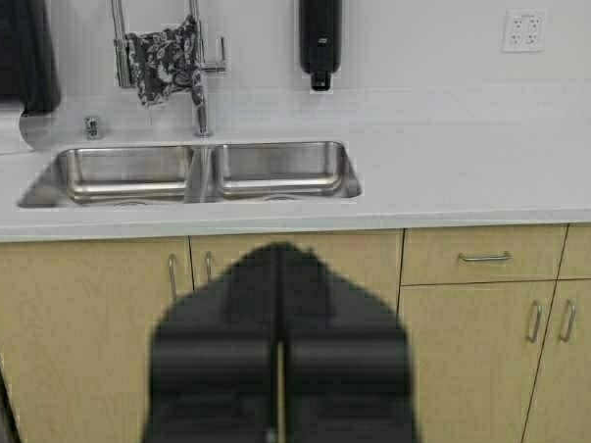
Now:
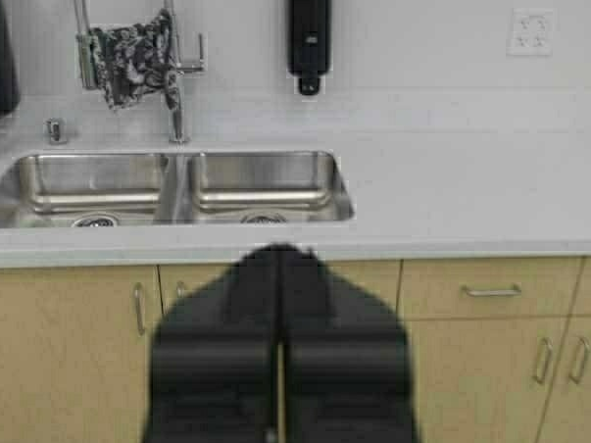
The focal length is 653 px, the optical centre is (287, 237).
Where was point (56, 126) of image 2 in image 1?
[93, 123]
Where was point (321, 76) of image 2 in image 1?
[331, 76]
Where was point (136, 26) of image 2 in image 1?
[166, 31]
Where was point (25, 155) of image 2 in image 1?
[67, 149]
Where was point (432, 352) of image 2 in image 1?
[434, 315]
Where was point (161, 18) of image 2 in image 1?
[187, 23]
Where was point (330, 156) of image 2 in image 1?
[340, 145]
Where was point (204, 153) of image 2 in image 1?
[226, 145]
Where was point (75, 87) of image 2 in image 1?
[111, 87]
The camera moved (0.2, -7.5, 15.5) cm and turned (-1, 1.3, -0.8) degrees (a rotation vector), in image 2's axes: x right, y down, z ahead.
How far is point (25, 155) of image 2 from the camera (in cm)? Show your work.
Same point in image 1: (67, 149)
Lens distortion: small
With the camera's turn undone = (67, 149) rotated by (1, -1.3, 0.8) degrees = (51, 133)
Parallax in x = 51 - 25 = 26 px
Pixels from centre = 51 - 287 = -236 px
Depth = (focal length * move right - pixels from centre * move ahead) / parallax = (653 * 0.2 - (-236) * 15.5) / 26 = (130.6 - (-3658)) / 26 = 3788.6 / 26 = 145.7 cm
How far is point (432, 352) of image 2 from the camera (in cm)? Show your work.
Same point in image 1: (434, 315)
Lens distortion: small
With the camera's turn undone = (434, 315) rotated by (1, -1.3, 0.8) degrees = (417, 305)
Parallax in y = 305 - 352 = -47 px
Pixels from centre = 305 - 237 = 68 px
Depth = (focal length * move down - pixels from centre * move ahead) / parallax = (653 * (-7.5) - 68 * 15.5) / (-47) = (-4897.5 - 1054) / (-47) = -5951.5 / (-47) = 126.6 cm
